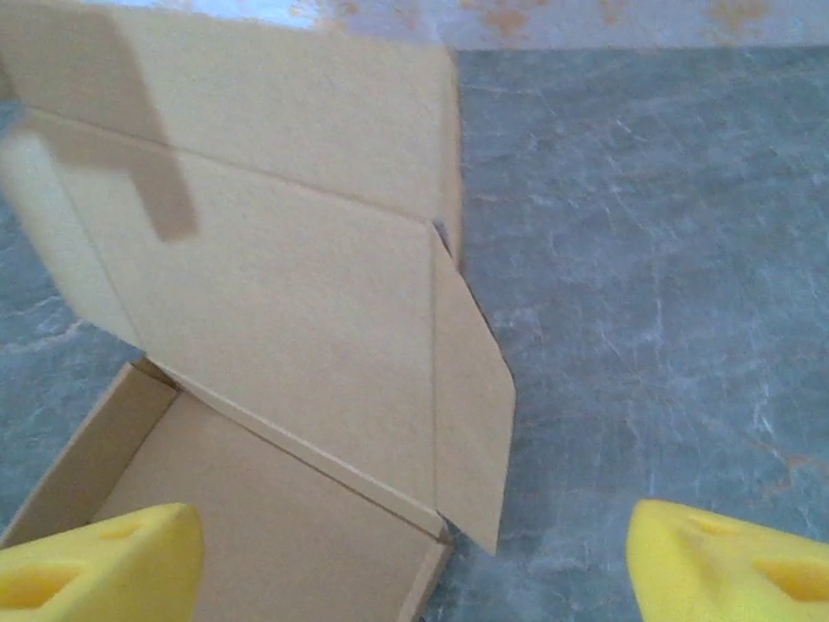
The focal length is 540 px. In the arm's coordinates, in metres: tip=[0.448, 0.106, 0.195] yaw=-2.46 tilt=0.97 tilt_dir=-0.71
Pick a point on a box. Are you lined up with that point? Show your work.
Box: pixel (234, 192)
Where the gripper would land if it went straight down: (514, 579)
Gap right in the picture ≈ -0.064 m
Gap up in the picture ≈ 0.106 m
Picture right, in the arm's axes = (cos(yaw), sin(yaw)) = (cos(-2.46), sin(-2.46)) = (-0.777, -0.630)
Picture up, in the arm's axes = (-sin(yaw), cos(yaw)) = (0.630, -0.777)
Move = gap right × picture right + gap up × picture up = -0.064 × (-0.777, -0.630) + 0.106 × (0.630, -0.777) = (0.117, -0.042) m
New position = tip + move = (0.448, 0.106) + (0.117, -0.042) = (0.565, 0.064) m
Length of the move = √(0.117² + (-0.042)²) = 0.124 m
Lined up (within 0.02 m)? 0.124 ≥ 0.02, so no
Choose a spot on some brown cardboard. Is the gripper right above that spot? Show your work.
Brown cardboard: pixel (316, 573)
Where the gripper would land if it went straight down: (514, 579)
Gap right in the picture ≈ -0.098 m
Gap up in the picture ≈ 0.005 m
Picture right, in the arm's axes = (cos(yaw), sin(yaw)) = (cos(-2.46), sin(-2.46)) = (-0.777, -0.630)
Picture up, in the arm's axes = (-sin(yaw), cos(yaw)) = (0.630, -0.777)
Move = gap right × picture right + gap up × picture up = -0.098 × (-0.777, -0.630) + 0.005 × (0.630, -0.777) = (0.079, 0.058) m
New position = tip + move = (0.448, 0.106) + (0.079, 0.058) = (0.527, 0.164) m
Length of the move = √(0.079² + 0.058²) = 0.098 m
Lined up (within 0.02 m)? 0.098 ≥ 0.02, so no
